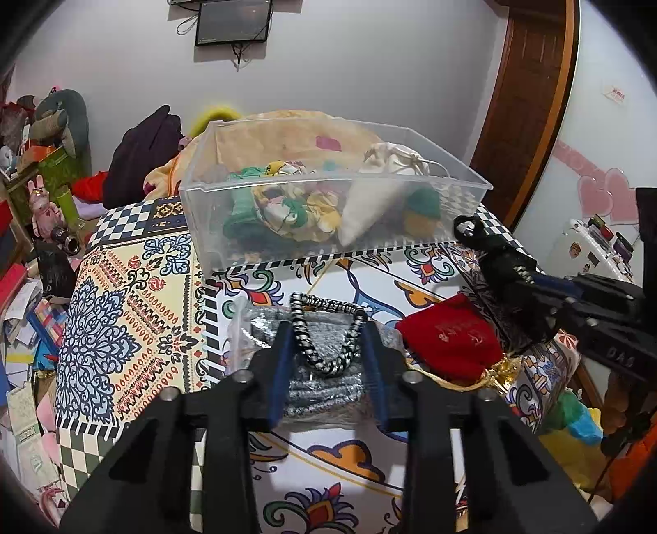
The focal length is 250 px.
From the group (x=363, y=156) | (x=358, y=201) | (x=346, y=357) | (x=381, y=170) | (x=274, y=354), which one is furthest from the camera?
(x=363, y=156)

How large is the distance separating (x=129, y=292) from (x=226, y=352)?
0.331 ft

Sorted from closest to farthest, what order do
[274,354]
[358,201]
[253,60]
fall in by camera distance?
1. [274,354]
2. [358,201]
3. [253,60]

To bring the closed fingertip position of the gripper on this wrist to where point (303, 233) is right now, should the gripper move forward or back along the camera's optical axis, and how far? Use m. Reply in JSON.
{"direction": "forward", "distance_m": 0.049}

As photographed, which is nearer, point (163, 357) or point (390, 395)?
point (390, 395)

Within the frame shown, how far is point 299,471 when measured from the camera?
95mm

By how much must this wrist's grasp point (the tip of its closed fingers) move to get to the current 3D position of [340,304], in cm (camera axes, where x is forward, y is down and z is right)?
(0.8, -1.3, 0.6)

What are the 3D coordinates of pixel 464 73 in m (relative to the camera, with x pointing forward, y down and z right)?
(1.388, -1.557, 1.099)

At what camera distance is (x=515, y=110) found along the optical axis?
134.1cm

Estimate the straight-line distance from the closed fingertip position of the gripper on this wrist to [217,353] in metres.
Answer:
0.071

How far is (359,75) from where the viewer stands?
1283mm

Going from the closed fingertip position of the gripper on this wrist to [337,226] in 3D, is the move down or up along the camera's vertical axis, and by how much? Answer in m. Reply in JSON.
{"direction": "up", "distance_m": 0.063}

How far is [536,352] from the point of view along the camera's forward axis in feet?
0.513

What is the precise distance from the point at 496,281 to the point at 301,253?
5.78 inches

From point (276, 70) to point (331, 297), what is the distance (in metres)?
1.521

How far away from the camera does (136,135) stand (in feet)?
1.919

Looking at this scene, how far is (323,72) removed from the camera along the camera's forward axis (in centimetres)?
121.4

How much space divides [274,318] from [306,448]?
0.239ft

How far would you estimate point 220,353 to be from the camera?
0.137m

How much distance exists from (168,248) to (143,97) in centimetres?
150.0

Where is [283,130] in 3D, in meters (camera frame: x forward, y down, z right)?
(0.253, -0.151, -0.052)

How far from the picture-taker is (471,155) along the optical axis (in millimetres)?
1975

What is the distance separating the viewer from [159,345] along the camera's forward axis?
13.1 cm

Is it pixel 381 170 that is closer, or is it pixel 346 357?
pixel 346 357

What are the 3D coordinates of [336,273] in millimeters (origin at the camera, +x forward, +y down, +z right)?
(194, 7, 6)

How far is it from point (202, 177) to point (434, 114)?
2.082 metres

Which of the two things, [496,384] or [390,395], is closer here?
[390,395]
